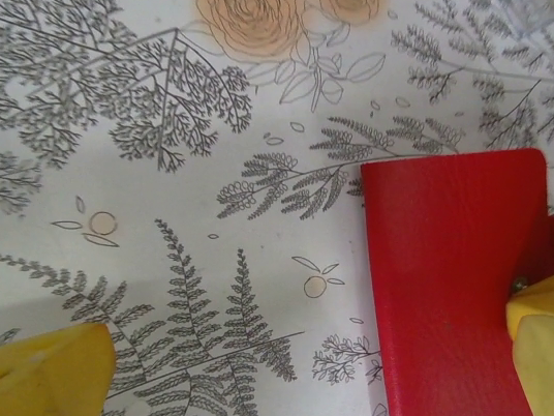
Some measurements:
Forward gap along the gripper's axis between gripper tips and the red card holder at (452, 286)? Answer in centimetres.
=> 5.0
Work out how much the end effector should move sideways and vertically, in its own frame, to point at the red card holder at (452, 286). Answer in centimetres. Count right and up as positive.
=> [+5.3, -2.5]
